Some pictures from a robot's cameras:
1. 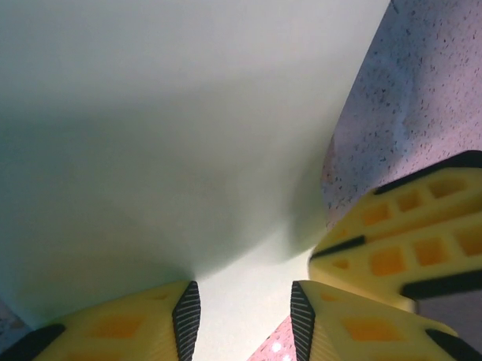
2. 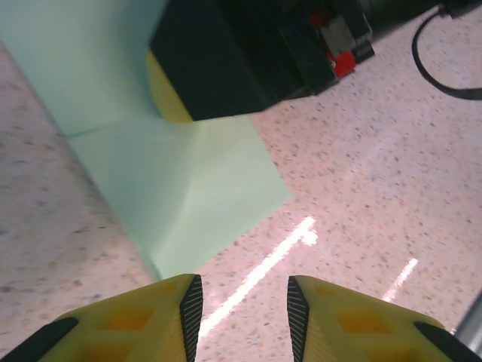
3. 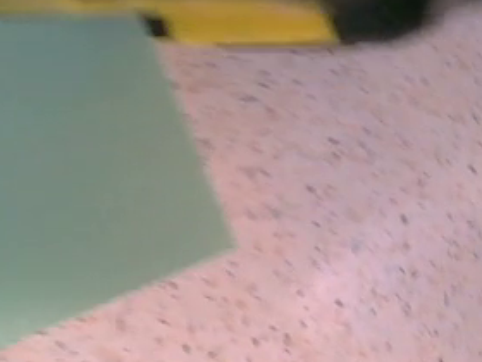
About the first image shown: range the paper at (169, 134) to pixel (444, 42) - 15.8 centimetres
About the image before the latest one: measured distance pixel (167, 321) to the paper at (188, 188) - 11.0 centimetres
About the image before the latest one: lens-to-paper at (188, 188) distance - 16.7 centimetres
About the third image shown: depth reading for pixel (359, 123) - 25.0 centimetres
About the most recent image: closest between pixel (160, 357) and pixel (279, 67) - pixel (160, 357)
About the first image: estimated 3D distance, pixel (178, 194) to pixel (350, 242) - 6.1 centimetres
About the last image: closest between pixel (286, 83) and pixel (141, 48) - pixel (141, 48)
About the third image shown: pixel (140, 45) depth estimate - 19.9 centimetres
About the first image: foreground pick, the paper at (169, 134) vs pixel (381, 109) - the paper at (169, 134)
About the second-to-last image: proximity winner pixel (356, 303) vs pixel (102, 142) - pixel (356, 303)
